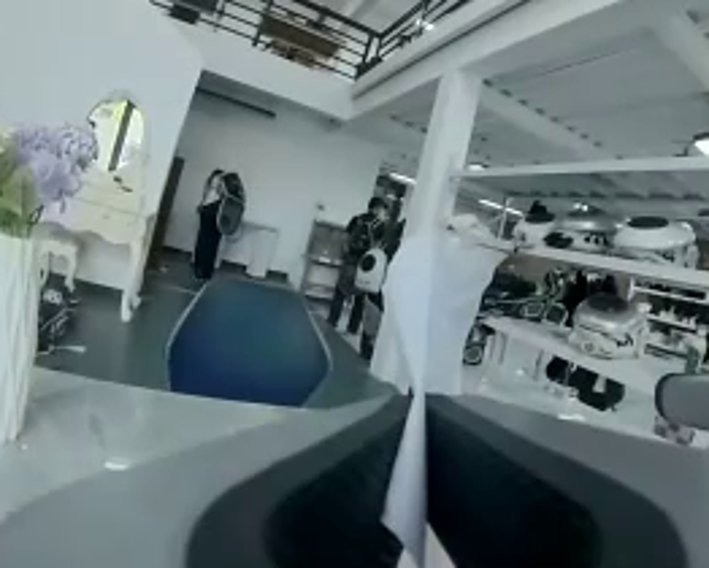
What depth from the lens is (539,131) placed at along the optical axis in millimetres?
3592

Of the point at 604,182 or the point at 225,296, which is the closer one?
the point at 225,296

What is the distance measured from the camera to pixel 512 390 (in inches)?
89.28

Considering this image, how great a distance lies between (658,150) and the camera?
3.401 metres

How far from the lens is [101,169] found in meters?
2.834

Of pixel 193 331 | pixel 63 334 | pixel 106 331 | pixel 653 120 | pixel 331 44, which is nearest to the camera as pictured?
pixel 193 331

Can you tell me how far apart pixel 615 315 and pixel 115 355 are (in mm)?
2608

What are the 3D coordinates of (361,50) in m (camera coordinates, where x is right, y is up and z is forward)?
(0.034, 3.235, 5.069)

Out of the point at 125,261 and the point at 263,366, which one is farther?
the point at 125,261

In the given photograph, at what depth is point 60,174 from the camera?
0.325 m

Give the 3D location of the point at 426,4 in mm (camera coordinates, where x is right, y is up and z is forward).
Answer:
(739, 3072, 3766)

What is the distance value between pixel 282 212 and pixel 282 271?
2.615ft

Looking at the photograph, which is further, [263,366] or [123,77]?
[123,77]

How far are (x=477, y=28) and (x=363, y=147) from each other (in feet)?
10.397

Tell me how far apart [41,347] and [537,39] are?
3.224 m

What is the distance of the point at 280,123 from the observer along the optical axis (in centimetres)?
506.9

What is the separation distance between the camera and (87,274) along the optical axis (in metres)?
2.890

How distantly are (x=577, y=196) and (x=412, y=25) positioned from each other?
3.301m

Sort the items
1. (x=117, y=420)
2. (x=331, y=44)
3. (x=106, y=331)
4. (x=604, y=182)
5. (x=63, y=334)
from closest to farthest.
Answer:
(x=117, y=420) < (x=604, y=182) < (x=63, y=334) < (x=106, y=331) < (x=331, y=44)

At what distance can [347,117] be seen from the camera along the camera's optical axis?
482.4 cm

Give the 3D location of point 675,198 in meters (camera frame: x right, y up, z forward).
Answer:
(1.663, 0.384, 1.711)

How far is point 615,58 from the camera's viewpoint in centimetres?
218.8

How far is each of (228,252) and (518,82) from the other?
398.3 cm
